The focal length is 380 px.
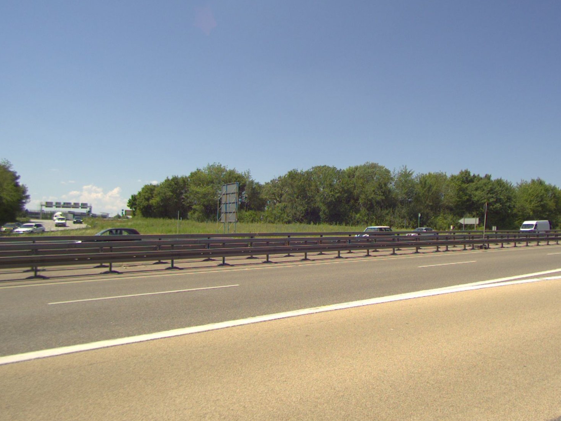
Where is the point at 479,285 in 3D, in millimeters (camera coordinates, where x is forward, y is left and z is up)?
(7947, -4267, -1534)

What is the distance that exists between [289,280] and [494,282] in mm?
4672

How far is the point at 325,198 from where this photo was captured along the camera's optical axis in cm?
7835

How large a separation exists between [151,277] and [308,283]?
449cm

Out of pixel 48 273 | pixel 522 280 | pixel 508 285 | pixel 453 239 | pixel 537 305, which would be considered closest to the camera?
pixel 537 305

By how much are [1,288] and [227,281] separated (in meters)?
5.17

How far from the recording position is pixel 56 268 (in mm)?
11929

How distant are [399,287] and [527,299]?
226cm

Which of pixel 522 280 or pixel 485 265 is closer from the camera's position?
pixel 522 280

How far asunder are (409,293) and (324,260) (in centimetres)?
756

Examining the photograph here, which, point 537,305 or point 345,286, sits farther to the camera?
point 345,286

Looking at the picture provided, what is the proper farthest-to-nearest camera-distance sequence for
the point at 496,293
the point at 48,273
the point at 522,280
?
the point at 48,273 > the point at 522,280 > the point at 496,293

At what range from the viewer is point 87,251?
1164 centimetres

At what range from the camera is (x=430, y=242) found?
24.8m

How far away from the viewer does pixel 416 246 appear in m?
22.0

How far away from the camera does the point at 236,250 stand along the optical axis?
47.6 ft

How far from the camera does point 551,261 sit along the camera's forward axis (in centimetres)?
1256

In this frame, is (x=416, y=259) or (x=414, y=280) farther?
(x=416, y=259)

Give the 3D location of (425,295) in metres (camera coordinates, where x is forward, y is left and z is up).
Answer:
(6.95, -2.72, -1.51)

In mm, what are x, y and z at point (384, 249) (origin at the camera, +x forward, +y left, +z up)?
(20010, -5599, -1985)

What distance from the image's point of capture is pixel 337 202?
78.1m

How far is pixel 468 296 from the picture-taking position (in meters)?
6.86

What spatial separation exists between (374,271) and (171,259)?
23.1 feet
